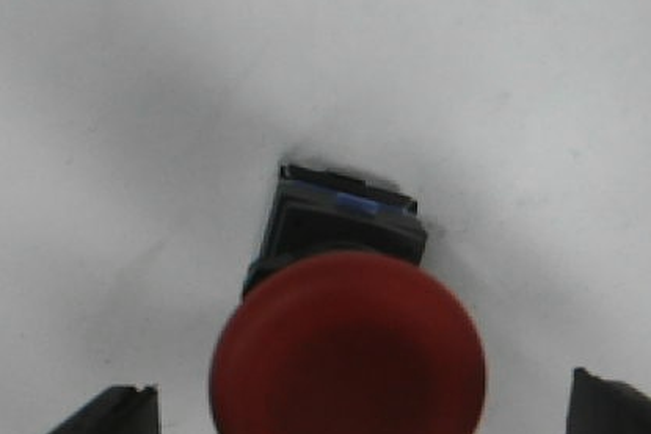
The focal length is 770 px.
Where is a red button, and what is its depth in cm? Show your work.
Position in the image: (347, 383)
Edge pixels: (210, 382), (485, 382)
Size in pixels = 485 − 210 = 275 px
Physical size ≈ 3.8 cm
Distance = focal length × physical size / size in pixels = 770 × 3.8 / 275 = 10.6 cm
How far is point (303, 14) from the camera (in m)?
0.163
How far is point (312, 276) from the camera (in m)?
0.101
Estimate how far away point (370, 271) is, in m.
0.101
